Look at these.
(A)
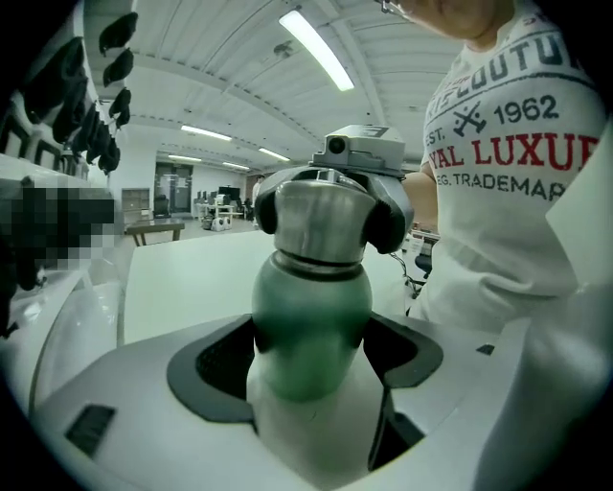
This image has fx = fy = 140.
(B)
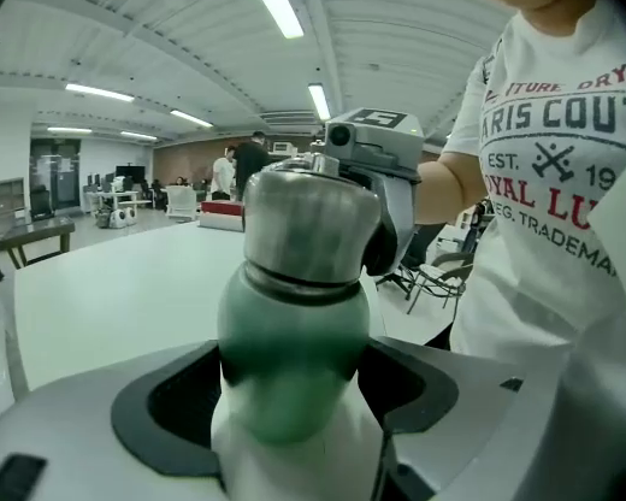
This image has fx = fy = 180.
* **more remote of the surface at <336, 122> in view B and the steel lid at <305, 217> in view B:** surface at <336, 122> in view B
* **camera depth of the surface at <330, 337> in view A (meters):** 0.078
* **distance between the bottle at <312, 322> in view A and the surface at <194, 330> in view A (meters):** 0.072
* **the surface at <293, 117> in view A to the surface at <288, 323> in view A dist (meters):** 3.804
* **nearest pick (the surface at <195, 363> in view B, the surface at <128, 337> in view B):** surface at <195, 363> in view B
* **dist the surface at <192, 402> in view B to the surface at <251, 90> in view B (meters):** 4.351
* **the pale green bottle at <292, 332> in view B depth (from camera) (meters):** 0.074
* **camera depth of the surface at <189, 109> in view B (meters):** 3.117
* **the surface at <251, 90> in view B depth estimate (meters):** 2.762
